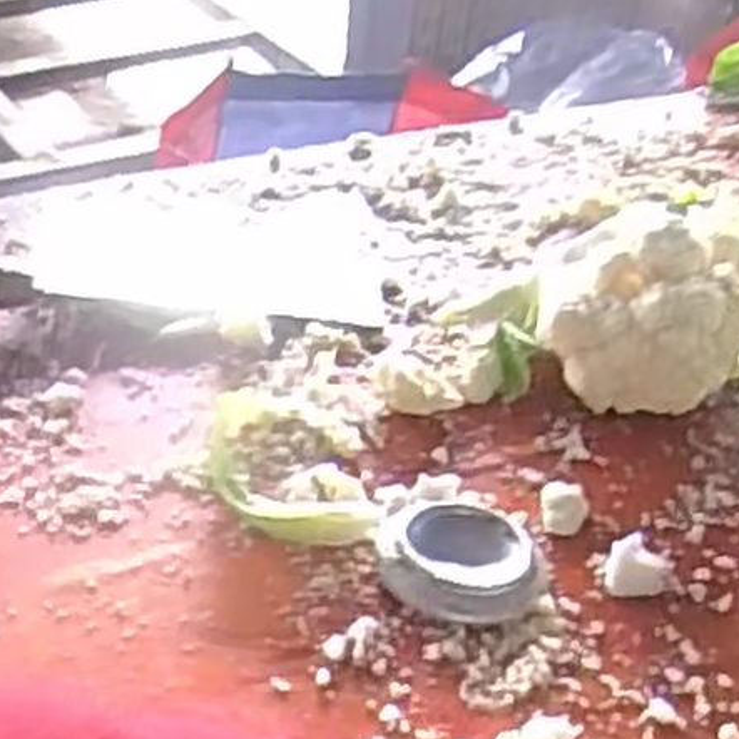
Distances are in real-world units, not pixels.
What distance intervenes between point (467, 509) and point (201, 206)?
0.283 m

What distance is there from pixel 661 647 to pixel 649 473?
0.314 feet

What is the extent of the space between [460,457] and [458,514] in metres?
0.046

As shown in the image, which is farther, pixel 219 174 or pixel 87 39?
pixel 87 39

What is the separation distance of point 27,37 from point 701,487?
1346 mm

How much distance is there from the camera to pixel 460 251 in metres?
0.686

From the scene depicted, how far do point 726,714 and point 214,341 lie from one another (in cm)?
26.9

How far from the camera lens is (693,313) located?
53.5 cm

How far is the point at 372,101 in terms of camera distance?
979 millimetres

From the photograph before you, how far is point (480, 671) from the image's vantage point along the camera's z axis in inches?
17.40

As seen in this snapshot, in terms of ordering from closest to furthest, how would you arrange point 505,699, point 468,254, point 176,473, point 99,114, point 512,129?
point 505,699
point 176,473
point 468,254
point 512,129
point 99,114

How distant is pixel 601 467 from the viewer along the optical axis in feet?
1.768

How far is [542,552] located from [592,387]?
0.314 feet

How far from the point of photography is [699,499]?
1.733 ft

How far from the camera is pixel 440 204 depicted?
0.718 meters

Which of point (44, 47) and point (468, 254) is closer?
point (468, 254)

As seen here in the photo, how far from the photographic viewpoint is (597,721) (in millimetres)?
429

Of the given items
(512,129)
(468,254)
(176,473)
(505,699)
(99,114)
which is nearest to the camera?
(505,699)

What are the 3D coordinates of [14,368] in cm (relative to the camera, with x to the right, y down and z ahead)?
(-15.5, -0.1, 56.4)

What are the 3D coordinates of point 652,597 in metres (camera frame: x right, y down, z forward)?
(0.102, 0.082, 0.479)

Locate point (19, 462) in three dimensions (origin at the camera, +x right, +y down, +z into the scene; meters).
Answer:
(-0.138, 0.036, 0.509)

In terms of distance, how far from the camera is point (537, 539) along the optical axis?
494 millimetres

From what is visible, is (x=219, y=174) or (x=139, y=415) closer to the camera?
(x=139, y=415)
